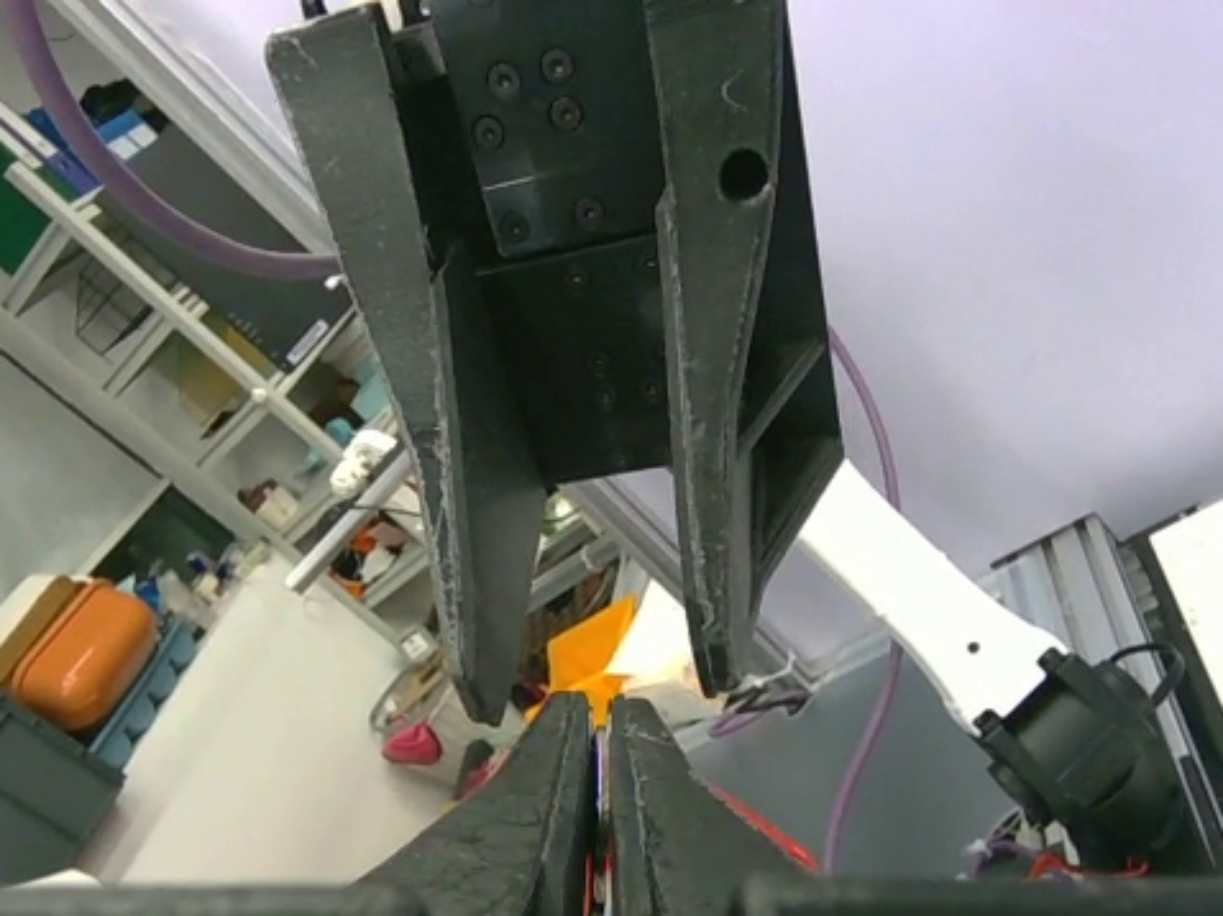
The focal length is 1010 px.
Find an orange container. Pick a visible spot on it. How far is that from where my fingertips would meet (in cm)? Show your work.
Where the fingertips would meet: at (599, 715), depth ≈ 14.9 cm
Orange container: at (88, 661), depth ≈ 233.0 cm
Forward = object depth − fingertip depth = 233.0 − 14.9 = 218.1 cm
Right of the fingertips ≈ -123.2 cm
Down from the fingertips ≈ 15.3 cm
Total distance = √(forward² + right² + down²) = √(218.1² + (-123.2)² + 15.3²) = 251.0 cm
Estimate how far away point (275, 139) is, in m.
0.677
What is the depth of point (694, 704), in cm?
100.7
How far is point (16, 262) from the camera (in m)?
2.559
